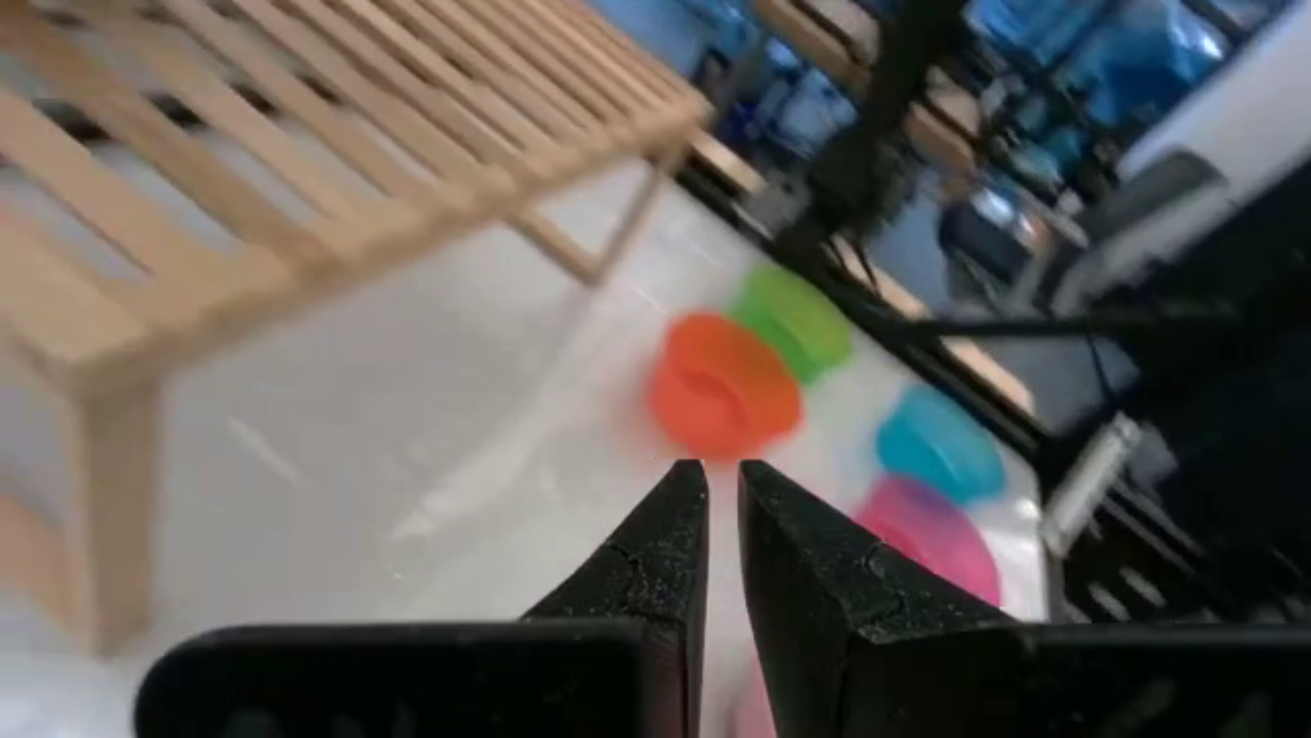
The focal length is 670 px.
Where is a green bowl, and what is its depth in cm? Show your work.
Position in the image: (785, 308)
Opposite edges: (748, 278), (839, 364)
Size in the image = √((839 - 748)² + (364 - 278)²) = 125 px
Actual size ≈ 11.3 cm
Distance from the camera = focal length × actual size / size in the image = 670 × 11.3 / 125 = 60.6 cm
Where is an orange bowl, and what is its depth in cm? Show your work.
Position in the image: (722, 390)
Opposite edges: (666, 343), (773, 439)
Size in the image = √((773 - 666)² + (439 - 343)²) = 144 px
Actual size ≈ 10.7 cm
Distance from the camera = focal length × actual size / size in the image = 670 × 10.7 / 144 = 49.8 cm
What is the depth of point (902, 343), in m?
0.742
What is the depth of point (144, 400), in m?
0.165
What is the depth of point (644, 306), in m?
0.575
